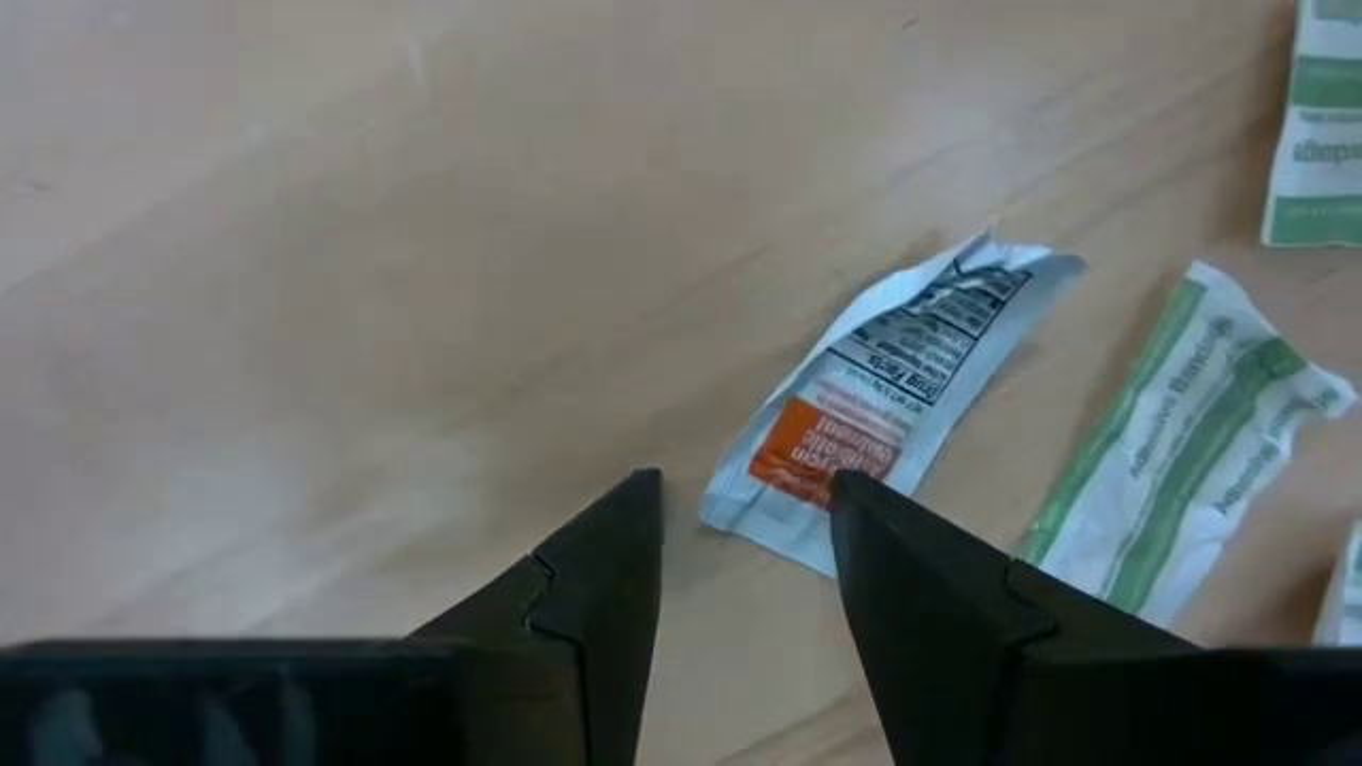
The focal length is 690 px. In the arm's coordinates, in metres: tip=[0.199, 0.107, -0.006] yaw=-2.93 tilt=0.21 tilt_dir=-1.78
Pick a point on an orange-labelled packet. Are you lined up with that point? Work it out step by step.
Orange-labelled packet: at (873, 405)
Going straight down, the gripper lands at: (746, 504)
Gap right in the image: about 0.020 m
Gap up in the image: about 0.016 m
Image right, in the arm's axes = (cos(yaw), sin(yaw)) = (cos(-2.93), sin(-2.93)) = (-0.978, -0.210)
Image up, in the arm's axes = (-sin(yaw), cos(yaw)) = (0.210, -0.978)
Move = gap right * image right + gap up * image up = 0.020 * (-0.978, -0.210) + 0.016 * (0.210, -0.978) = (-0.016, -0.020) m
Goal = tip + move = (0.199, 0.107) + (-0.016, -0.020) = (0.183, 0.087) m
Distance to move = sqrt((-0.016)^2 + (-0.020)^2) = 0.026 m
Lined up (within 0.02 m)? 0.026 >= 0.02, so no
